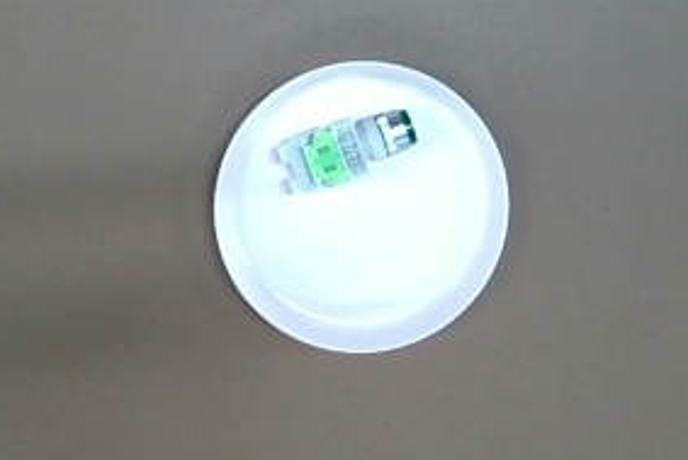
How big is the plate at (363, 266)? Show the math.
Physical size ≈ 18.6 cm
Opposite edges: (257, 311), (465, 103)
Apparent size = √((465 − 257)² + (311 − 103)²) = 294 px
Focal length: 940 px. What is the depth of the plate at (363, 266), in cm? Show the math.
Distance from the camera = focal length × physical size ÷ apparent size = 940 × 18.6 ÷ 294 = 59.5 cm
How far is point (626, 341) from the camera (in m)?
0.618
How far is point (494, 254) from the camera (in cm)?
59.9
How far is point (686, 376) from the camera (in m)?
0.621
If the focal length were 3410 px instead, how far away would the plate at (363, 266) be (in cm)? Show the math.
Distance from the camera = focal length × physical size ÷ apparent size = 3410 × 18.6 ÷ 294 = 215.7 cm
